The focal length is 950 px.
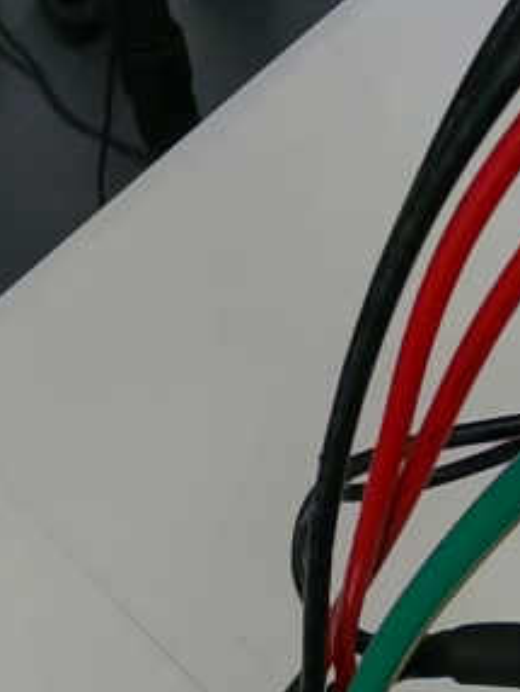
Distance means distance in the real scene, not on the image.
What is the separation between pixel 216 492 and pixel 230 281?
95 mm

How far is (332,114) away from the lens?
450mm

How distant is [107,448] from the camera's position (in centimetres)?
38.6

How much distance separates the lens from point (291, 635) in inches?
13.70

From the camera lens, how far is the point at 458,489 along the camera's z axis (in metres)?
0.364

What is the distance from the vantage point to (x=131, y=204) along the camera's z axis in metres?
0.438

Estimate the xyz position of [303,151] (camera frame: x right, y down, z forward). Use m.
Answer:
(0.020, -0.088, 0.442)

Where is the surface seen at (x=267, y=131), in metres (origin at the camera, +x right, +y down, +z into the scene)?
(0.004, -0.098, 0.448)

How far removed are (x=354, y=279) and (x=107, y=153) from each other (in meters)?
0.935

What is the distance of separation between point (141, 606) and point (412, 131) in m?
0.243

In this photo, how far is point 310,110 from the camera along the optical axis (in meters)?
0.452

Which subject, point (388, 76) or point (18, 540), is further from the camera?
point (388, 76)

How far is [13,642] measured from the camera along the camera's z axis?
1.163 feet

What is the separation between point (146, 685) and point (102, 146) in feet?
3.391

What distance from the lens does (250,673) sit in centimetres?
34.3

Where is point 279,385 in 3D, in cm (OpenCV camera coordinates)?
(0.8, 1.7, 39.3)

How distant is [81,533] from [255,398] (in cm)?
8.9

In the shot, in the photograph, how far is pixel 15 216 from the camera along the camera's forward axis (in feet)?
4.110

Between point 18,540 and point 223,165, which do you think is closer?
point 18,540

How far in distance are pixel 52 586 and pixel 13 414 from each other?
0.076 metres
